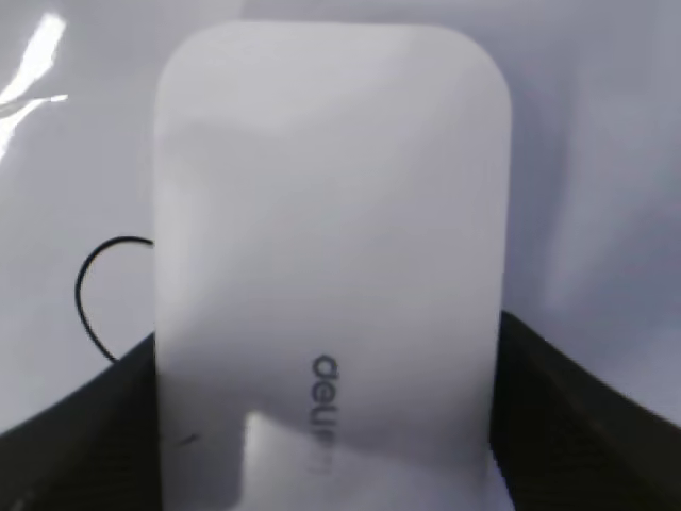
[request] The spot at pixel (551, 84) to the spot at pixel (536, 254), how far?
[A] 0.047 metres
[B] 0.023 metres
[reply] [A]
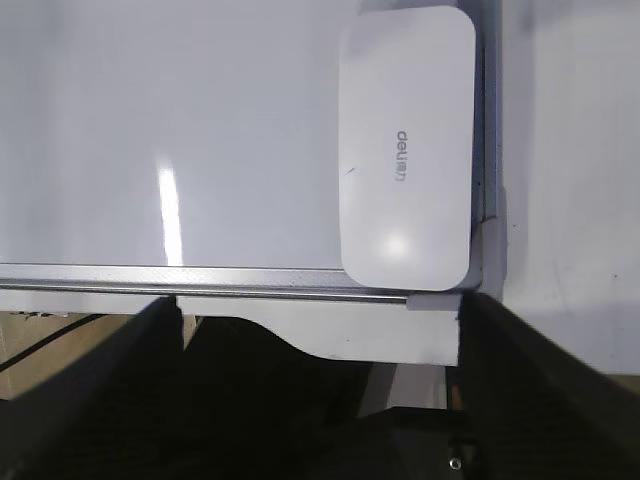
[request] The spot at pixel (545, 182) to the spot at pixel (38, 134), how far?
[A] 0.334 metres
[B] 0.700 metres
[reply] [A]
